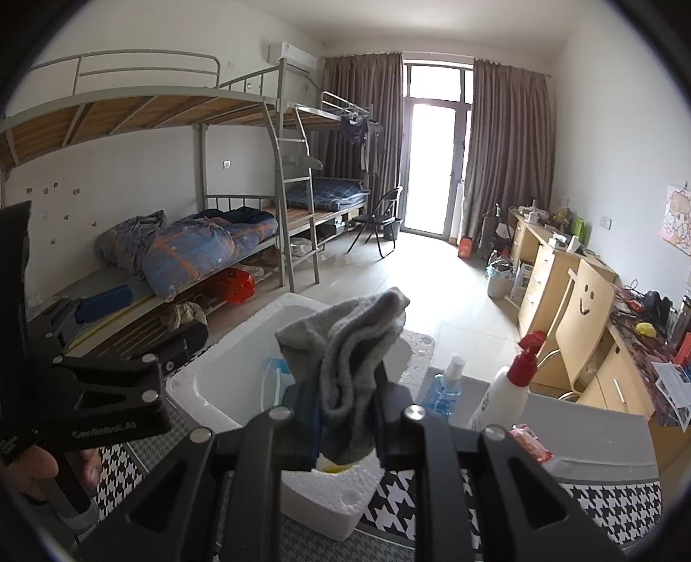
deeper of point x=342, y=126 and the pink packet	Point x=342, y=126
direct distance the white foam box at x=207, y=389–point x=454, y=330	184cm
camera depth of the grey cloth at x=354, y=346	11cm
sensor-to-point x=155, y=108 distance	98cm
